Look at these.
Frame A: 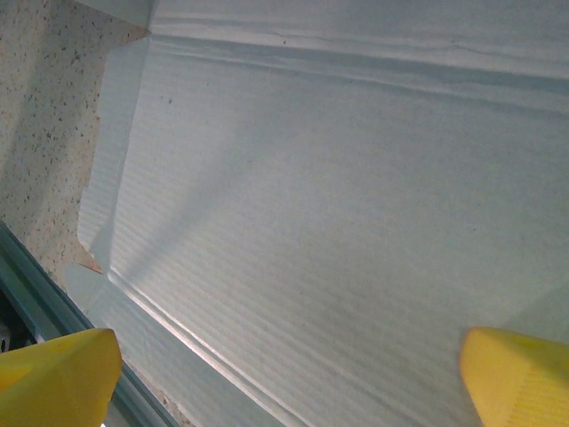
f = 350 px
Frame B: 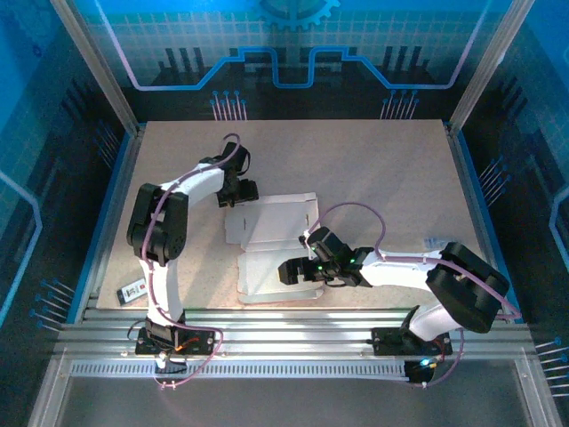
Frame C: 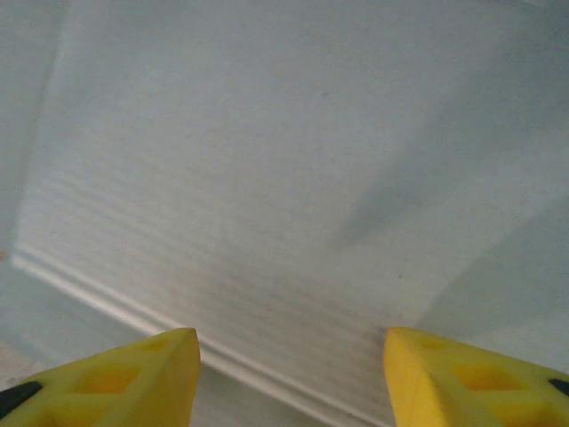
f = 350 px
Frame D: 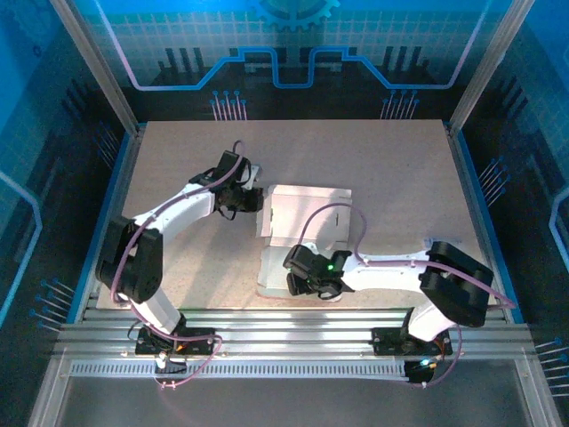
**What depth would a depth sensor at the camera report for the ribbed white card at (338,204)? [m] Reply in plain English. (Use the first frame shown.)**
From the lens, the ribbed white card at (338,204) is about 0.116 m away.

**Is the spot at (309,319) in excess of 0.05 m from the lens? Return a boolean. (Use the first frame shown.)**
True

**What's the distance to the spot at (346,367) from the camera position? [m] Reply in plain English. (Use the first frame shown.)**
From where the picture was taken, the spot at (346,367) is about 0.115 m away.

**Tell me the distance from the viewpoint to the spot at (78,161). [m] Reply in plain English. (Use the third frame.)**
The camera sees the spot at (78,161) at a depth of 0.113 m.

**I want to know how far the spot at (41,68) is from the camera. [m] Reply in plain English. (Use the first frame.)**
The estimated depth of the spot at (41,68) from the camera is 0.239 m.

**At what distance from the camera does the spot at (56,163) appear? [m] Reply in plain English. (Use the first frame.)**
The camera's distance to the spot at (56,163) comes out to 0.228 m.

